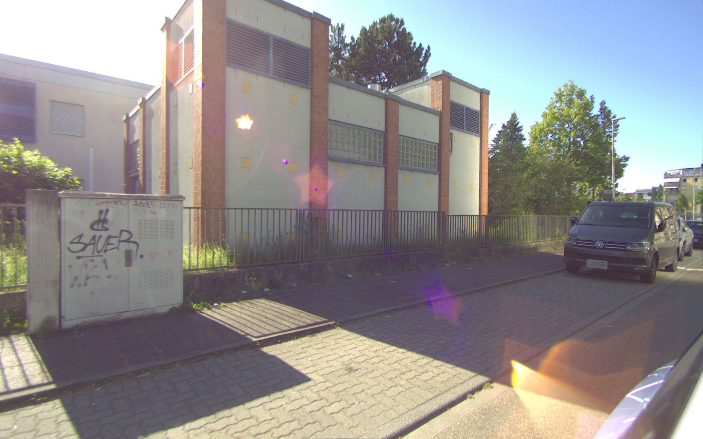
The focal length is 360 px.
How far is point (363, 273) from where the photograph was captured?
8.26 meters

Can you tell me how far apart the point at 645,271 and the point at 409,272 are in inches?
218

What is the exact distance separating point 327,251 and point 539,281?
4.95 metres

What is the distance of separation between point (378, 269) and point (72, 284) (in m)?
5.86

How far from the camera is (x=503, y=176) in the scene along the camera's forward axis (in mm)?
18151

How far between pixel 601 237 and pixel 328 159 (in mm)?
7034

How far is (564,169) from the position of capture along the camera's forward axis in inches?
920

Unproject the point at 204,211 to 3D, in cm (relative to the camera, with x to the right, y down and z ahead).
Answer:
(-286, -8, 729)

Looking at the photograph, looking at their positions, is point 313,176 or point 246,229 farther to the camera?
point 313,176

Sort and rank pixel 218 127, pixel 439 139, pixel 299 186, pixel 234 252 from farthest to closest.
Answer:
1. pixel 439 139
2. pixel 299 186
3. pixel 218 127
4. pixel 234 252

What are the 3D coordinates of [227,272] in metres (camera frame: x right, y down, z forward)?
(-2.03, 0.94, 6.18)

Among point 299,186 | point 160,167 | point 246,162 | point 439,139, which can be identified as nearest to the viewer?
point 246,162

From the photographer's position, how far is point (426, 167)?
12365 mm

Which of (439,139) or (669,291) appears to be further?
(439,139)

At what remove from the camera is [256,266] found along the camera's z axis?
21.9ft

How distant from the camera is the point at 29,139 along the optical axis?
16988mm

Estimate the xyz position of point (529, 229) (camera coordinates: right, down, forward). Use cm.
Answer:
(710, 52, 1414)

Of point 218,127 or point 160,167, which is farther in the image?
point 160,167

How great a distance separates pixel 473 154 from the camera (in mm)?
14221

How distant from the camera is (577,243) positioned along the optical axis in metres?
9.33

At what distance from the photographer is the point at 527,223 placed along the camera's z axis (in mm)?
13922

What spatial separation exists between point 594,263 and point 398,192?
17.6 ft

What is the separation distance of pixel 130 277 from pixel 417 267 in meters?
6.59
